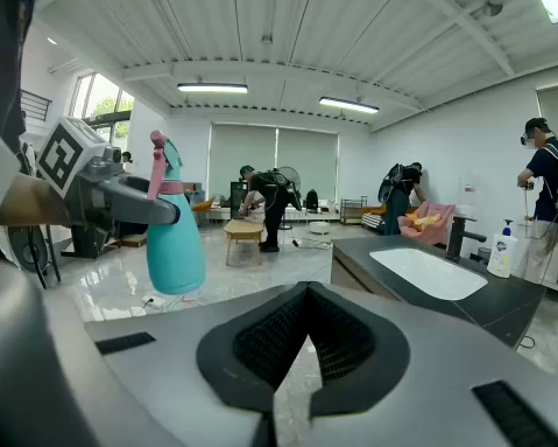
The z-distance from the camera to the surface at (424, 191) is two hundred seventy-two centimetres.
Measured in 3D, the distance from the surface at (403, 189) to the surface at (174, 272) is three hundred thirty-five centimetres.
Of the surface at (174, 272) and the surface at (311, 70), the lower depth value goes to the surface at (174, 272).
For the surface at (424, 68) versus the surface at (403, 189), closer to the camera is the surface at (424, 68).
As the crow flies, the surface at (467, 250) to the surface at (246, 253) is three hundred thirty-nine centimetres.
